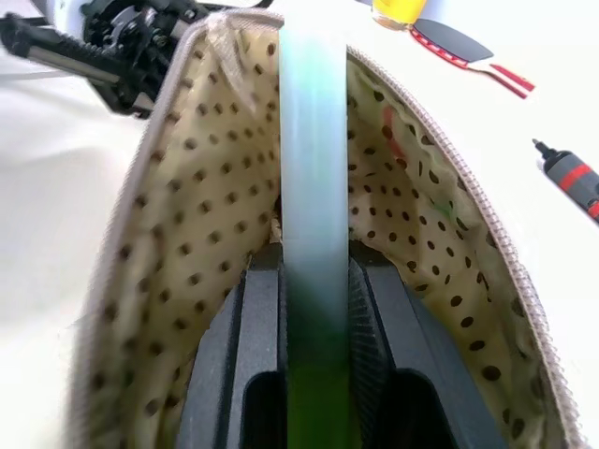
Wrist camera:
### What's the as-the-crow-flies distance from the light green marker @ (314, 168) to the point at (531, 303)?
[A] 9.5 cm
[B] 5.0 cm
B

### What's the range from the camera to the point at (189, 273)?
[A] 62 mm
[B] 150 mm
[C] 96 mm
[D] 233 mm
C

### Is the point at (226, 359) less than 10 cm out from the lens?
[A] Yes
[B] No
A

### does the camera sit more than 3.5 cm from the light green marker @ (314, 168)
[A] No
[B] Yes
B

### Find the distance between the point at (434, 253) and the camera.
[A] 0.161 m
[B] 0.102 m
B

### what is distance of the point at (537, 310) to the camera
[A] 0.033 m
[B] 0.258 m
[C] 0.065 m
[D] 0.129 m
C

